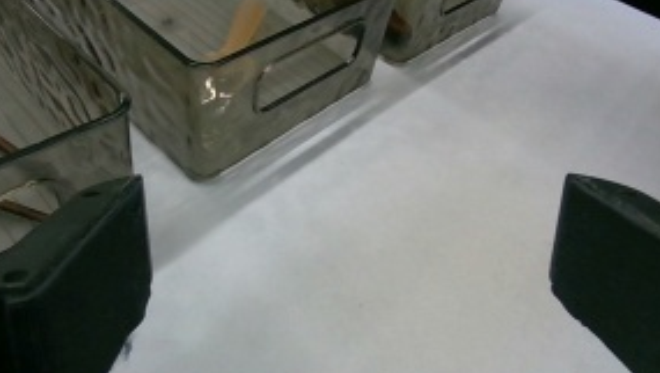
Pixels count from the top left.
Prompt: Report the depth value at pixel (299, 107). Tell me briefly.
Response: The range from the camera to pixel (299, 107) is 0.285 metres.

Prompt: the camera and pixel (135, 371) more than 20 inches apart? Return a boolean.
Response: false

